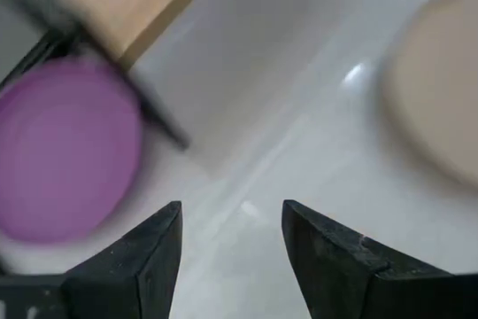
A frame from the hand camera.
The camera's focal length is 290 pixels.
Query: I'm aiming for the purple plate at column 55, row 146: left or right from here?
Result: left
Query: What's the approach-axis offset to the purple plate from the fingertips (mm)?
Result: 210
